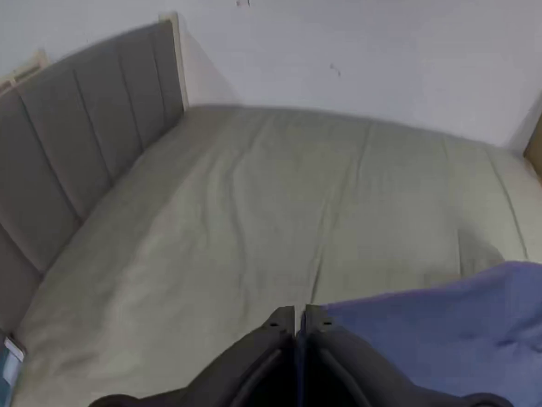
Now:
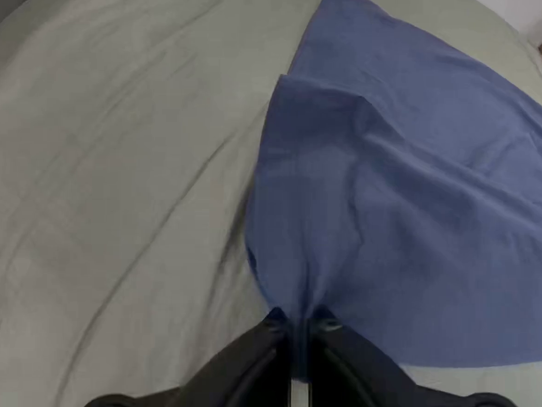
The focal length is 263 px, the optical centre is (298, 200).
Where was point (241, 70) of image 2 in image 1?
hidden
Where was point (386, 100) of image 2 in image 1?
hidden
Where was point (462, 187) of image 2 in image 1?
out of view
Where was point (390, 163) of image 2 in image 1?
out of view
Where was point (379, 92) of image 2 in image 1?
hidden
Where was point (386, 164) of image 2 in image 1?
out of view
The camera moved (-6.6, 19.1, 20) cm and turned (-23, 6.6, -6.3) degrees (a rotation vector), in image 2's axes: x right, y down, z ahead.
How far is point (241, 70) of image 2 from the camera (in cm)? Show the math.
In image 1: hidden, so can't triangulate
Depth ≈ 17.3 cm
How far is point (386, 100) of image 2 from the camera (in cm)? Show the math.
In image 1: hidden, so can't triangulate
Depth ≈ 19.2 cm
